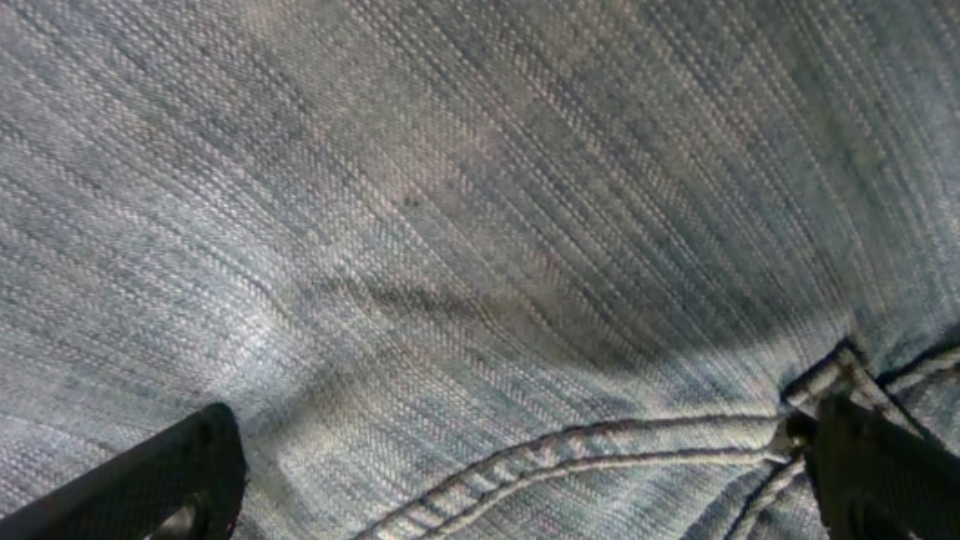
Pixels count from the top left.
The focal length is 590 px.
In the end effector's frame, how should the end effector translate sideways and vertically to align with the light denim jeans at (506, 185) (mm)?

left: 4 mm / up: 35 mm

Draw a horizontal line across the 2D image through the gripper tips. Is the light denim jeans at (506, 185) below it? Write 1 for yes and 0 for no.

0

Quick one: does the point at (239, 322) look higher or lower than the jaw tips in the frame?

higher

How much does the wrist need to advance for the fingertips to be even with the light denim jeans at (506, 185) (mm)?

20 mm

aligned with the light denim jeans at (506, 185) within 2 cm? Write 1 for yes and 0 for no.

0

